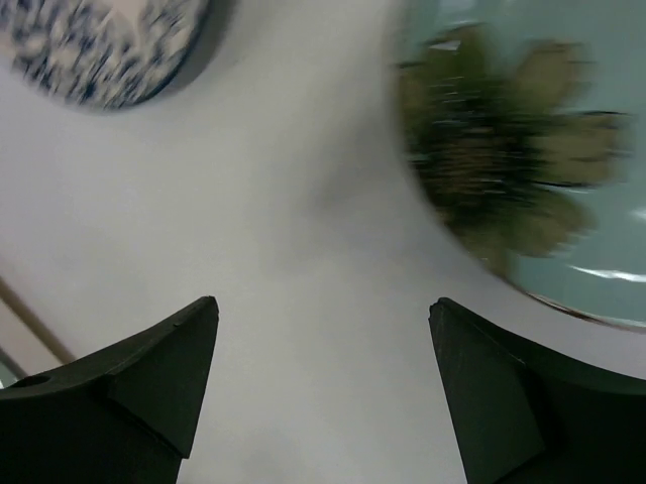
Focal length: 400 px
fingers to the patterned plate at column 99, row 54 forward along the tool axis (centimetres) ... 14.8
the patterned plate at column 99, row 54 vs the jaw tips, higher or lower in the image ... higher
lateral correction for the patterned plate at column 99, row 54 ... left
